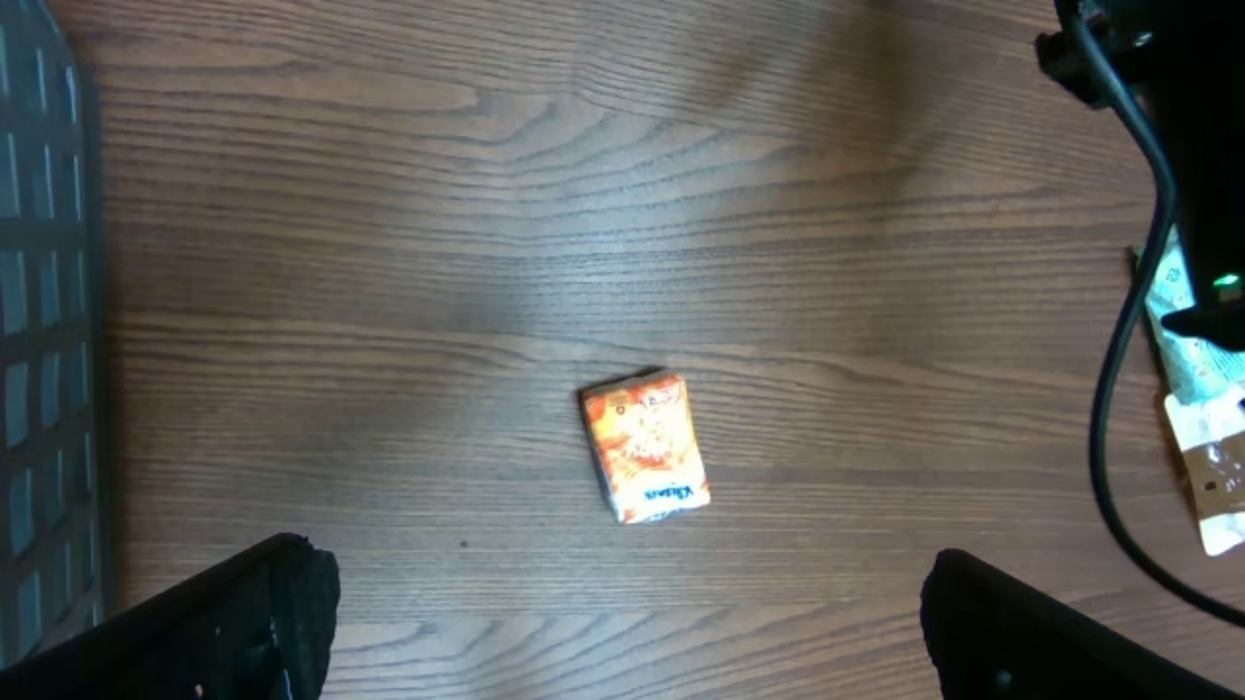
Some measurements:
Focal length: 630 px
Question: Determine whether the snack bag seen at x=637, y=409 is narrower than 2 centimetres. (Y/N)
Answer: N

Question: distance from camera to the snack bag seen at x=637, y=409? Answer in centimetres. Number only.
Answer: 32.5

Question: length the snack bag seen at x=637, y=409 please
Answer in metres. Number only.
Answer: 0.077

